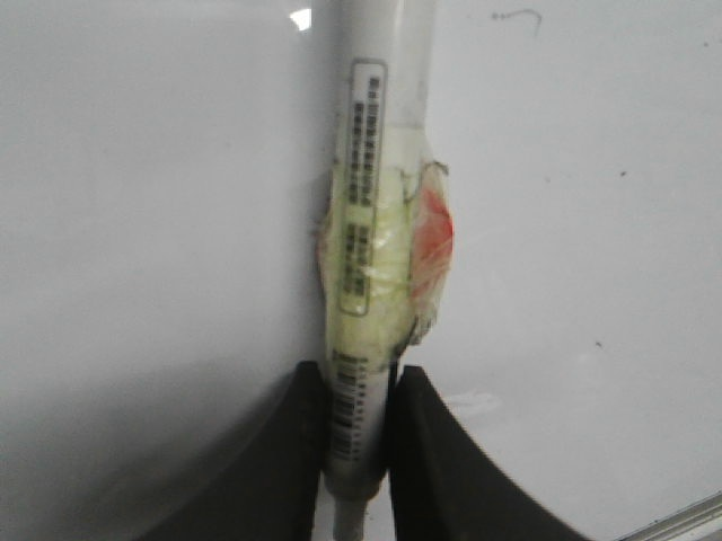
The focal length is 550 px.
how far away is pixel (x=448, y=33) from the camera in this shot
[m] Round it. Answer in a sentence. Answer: Looking through the camera, pixel (x=448, y=33) is about 0.11m away.
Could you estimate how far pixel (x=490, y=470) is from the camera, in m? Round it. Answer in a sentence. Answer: The depth of pixel (x=490, y=470) is 0.08m.
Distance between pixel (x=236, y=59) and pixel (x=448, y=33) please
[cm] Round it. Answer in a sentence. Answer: Pixel (x=448, y=33) lies at a distance from pixel (x=236, y=59) of about 4cm.
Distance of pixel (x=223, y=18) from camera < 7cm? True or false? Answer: False
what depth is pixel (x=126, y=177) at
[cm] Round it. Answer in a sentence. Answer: Pixel (x=126, y=177) has a depth from the camera of 10cm.
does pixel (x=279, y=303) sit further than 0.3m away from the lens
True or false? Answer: False
